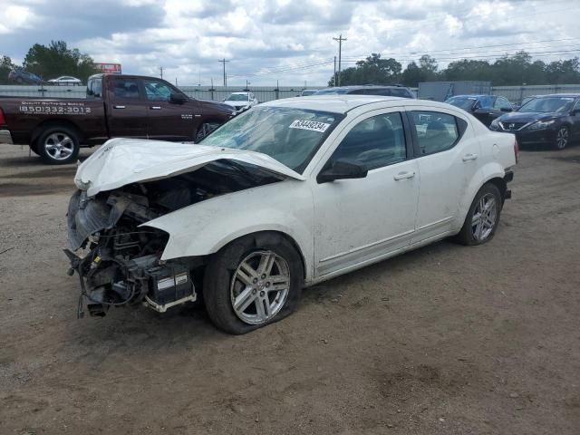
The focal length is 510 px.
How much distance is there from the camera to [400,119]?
479 centimetres

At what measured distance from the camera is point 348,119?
4.35 m

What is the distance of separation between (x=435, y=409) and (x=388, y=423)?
0.32m

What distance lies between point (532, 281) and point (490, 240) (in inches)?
48.0

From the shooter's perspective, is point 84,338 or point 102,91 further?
point 102,91

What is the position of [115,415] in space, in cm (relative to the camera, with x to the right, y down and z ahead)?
(-99, 112, 288)

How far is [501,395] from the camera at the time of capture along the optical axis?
307 centimetres

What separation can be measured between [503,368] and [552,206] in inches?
207

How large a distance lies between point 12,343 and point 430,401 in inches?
114

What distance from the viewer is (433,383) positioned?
321cm

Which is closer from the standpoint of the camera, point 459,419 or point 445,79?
point 459,419

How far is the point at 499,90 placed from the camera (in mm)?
43031

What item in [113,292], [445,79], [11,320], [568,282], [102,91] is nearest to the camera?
[113,292]

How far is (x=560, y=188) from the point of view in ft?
29.8

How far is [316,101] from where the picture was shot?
4.91 meters

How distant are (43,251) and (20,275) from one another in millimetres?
697

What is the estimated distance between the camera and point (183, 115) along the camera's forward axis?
12.2m

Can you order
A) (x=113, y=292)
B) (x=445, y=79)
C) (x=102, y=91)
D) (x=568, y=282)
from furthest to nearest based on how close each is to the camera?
(x=445, y=79)
(x=102, y=91)
(x=568, y=282)
(x=113, y=292)

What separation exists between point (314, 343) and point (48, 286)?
102 inches

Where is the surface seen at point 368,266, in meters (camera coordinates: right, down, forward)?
(0.79, 0.50, 5.16)

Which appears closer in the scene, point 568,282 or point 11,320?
point 11,320

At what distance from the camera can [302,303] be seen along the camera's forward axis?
14.3ft

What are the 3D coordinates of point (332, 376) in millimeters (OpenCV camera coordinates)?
(271, 1021, 3271)
